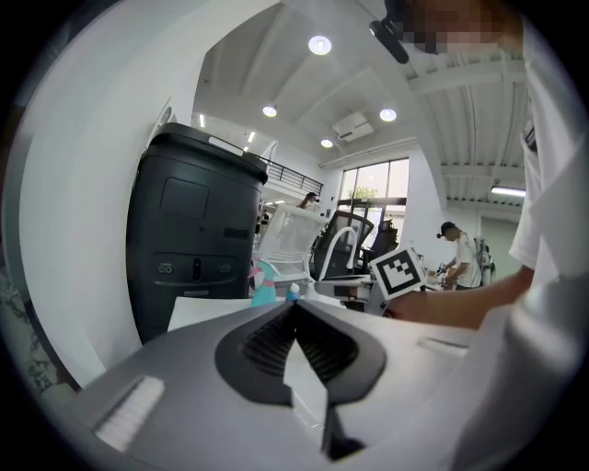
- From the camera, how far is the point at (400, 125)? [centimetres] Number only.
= 338.1
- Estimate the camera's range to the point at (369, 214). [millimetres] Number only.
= 5099
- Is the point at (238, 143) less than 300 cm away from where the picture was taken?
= No
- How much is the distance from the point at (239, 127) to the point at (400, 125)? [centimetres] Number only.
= 603.9
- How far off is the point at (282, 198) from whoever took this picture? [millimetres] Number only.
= 6320
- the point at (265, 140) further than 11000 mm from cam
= No
